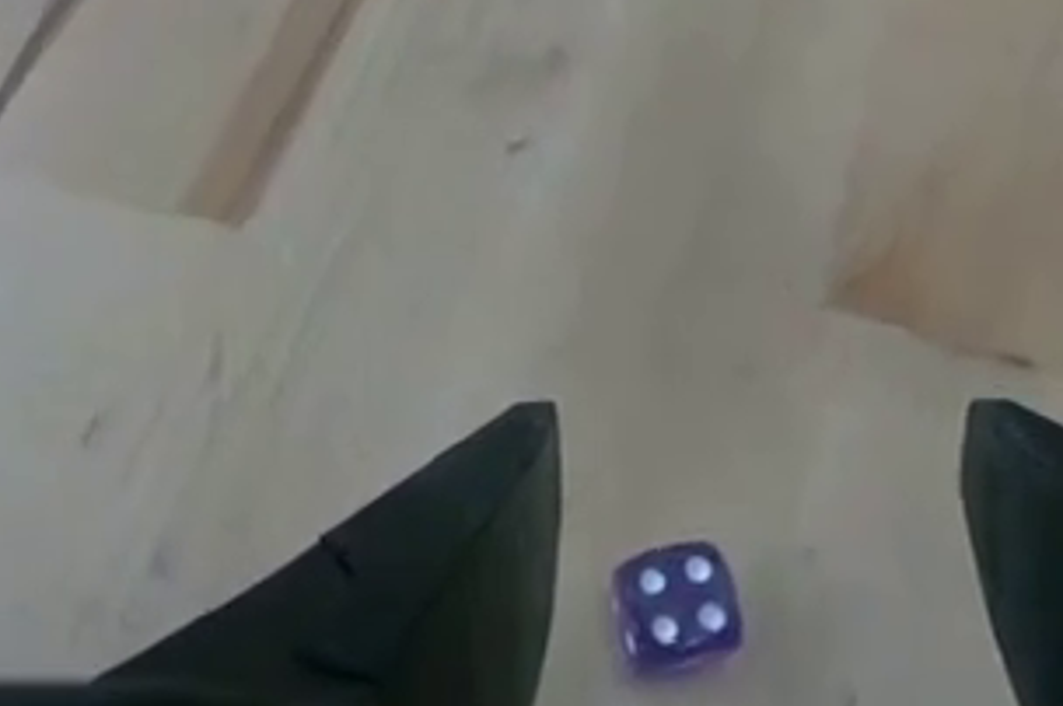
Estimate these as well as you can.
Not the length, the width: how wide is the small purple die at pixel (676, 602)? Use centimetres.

1.5 cm

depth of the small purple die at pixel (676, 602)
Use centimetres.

14.0 cm

